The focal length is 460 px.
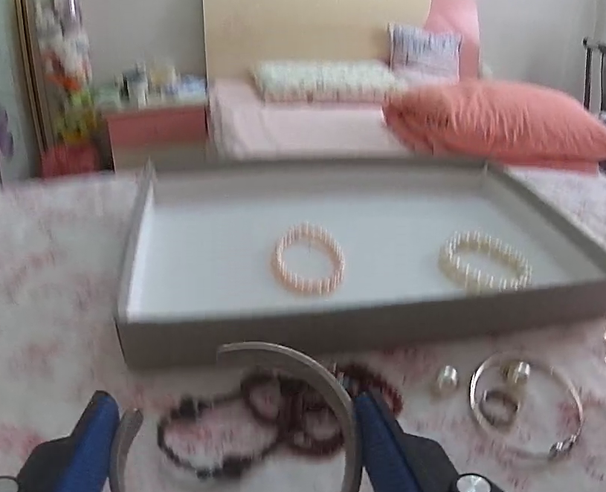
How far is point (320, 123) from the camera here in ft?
5.27

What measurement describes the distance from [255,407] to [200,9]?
2.18m

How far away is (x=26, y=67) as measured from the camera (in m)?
1.77

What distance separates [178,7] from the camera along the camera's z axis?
6.298ft

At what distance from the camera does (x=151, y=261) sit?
293mm

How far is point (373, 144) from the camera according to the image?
1455 millimetres

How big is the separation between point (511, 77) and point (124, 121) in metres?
2.23

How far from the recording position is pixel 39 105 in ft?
6.34

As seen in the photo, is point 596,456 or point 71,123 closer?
point 596,456

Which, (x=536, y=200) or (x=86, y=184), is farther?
(x=86, y=184)

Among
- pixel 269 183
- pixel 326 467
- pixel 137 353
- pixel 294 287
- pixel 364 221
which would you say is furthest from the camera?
pixel 269 183

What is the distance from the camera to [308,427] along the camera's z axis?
0.19 metres

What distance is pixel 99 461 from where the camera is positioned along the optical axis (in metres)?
0.09

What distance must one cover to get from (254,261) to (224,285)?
1.30 inches

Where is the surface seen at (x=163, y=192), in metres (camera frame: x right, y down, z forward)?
(-0.115, -0.046, 0.365)

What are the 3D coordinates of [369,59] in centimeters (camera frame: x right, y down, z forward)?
(35.6, -95.0, 218.0)

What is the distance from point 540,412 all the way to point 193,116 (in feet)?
6.15
